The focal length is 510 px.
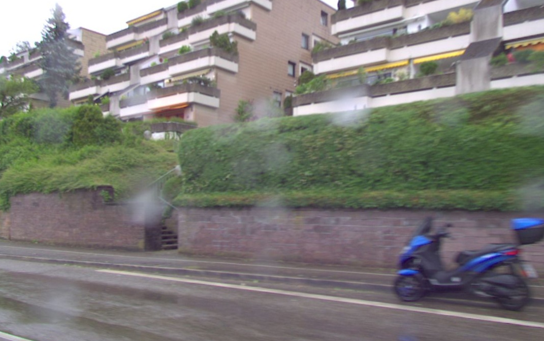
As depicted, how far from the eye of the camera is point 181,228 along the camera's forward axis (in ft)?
58.4

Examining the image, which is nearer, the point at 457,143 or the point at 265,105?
the point at 457,143

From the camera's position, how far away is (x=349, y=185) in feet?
39.4

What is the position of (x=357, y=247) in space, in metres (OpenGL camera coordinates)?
(2.00, -1.74, -11.71)

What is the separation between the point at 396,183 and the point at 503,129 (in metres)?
2.45

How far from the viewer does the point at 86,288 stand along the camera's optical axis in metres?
17.4

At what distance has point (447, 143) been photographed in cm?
1063

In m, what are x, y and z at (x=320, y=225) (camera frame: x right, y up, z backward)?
(1.17, -1.31, -12.27)

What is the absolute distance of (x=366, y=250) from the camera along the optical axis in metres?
11.6

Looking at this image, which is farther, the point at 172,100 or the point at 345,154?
the point at 172,100

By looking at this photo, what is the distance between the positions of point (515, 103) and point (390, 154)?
268 cm

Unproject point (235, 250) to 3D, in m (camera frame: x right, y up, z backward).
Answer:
(-0.99, -2.09, -13.64)

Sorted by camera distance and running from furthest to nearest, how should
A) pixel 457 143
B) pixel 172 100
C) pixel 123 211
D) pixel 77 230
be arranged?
1. pixel 172 100
2. pixel 77 230
3. pixel 123 211
4. pixel 457 143

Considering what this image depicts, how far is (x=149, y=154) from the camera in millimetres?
22148

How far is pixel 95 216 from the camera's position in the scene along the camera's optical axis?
17.5 m

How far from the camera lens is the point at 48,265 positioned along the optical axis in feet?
42.9

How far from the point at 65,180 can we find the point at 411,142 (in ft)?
42.5

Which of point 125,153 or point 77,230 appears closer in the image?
point 77,230

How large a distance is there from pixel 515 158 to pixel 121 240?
39.1 ft

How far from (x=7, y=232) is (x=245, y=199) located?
13.6 meters

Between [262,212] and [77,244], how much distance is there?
27.7ft

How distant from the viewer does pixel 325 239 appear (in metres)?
12.1

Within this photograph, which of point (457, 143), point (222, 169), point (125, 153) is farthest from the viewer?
point (125, 153)
